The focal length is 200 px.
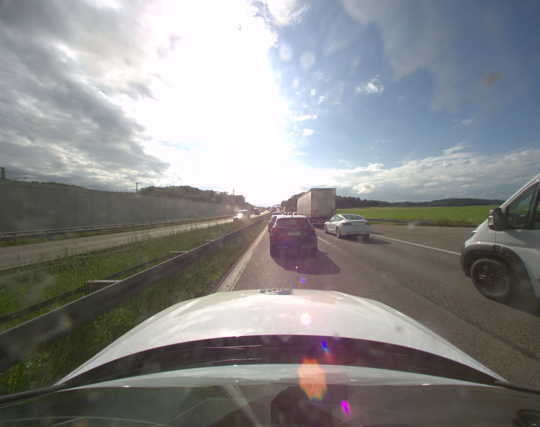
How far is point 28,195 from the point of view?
2031cm

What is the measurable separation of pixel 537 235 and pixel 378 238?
9427mm

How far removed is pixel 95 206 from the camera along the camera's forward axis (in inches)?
1093

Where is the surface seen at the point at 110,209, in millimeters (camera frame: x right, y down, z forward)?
(-24457, -493, 30309)

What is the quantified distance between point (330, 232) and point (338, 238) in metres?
3.53

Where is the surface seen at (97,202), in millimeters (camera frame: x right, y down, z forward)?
(-24488, -1406, 28078)

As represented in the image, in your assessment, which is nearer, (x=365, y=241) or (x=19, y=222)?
(x=365, y=241)

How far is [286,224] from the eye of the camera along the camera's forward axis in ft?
23.9

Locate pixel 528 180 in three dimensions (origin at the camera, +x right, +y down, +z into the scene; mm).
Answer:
(3796, -468, 3009)

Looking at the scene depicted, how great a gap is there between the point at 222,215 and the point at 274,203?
242ft

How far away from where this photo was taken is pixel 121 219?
3239cm

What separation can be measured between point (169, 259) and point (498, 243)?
5.77 m

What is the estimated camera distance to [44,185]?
2167 cm

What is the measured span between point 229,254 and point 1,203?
25984mm

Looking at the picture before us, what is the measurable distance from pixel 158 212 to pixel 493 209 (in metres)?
48.0

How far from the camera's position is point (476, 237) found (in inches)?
147

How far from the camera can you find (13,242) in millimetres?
14362

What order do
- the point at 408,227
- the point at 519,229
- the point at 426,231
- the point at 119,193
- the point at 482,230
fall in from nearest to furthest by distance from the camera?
the point at 519,229, the point at 482,230, the point at 426,231, the point at 408,227, the point at 119,193

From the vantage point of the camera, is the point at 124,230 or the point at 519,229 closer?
the point at 519,229

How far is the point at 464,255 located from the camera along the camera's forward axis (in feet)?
13.0

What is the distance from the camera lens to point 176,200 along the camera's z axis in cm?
5037

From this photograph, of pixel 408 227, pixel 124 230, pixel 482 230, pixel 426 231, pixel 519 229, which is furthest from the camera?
pixel 124 230

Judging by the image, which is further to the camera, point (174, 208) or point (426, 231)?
point (174, 208)
